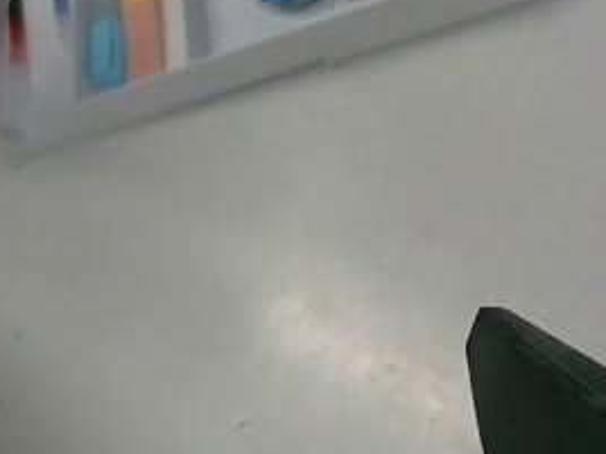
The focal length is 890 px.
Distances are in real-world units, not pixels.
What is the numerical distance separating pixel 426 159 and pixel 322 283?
0.087 m

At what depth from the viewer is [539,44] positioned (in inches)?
19.04

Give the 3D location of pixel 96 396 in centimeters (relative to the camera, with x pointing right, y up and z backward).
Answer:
(-11.8, -9.7, -50.2)

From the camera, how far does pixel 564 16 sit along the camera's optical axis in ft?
1.589

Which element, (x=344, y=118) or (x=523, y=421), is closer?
(x=523, y=421)

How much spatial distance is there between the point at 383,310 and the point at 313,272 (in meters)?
0.045

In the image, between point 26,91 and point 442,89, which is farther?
point 26,91

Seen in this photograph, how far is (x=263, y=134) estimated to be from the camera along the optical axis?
0.525 metres

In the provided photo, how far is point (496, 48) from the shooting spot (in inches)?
19.35

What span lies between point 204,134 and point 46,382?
0.176 meters

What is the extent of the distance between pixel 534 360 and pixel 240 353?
0.370 m

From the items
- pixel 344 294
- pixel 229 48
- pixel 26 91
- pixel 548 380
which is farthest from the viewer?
pixel 26 91

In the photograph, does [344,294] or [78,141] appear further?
[78,141]

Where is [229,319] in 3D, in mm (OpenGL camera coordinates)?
(-41, -51, -489)

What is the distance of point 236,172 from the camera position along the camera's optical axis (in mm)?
522

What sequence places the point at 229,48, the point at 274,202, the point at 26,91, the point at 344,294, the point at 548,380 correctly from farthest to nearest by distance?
the point at 26,91 → the point at 229,48 → the point at 274,202 → the point at 344,294 → the point at 548,380

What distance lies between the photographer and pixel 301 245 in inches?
19.30

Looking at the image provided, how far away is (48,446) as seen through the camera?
0.500 m

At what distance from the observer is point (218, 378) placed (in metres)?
0.479

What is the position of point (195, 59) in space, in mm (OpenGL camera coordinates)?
(-63, 98, -516)

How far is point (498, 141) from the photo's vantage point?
18.56 inches

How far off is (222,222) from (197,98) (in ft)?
0.280

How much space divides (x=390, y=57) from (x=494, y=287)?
15.2 centimetres
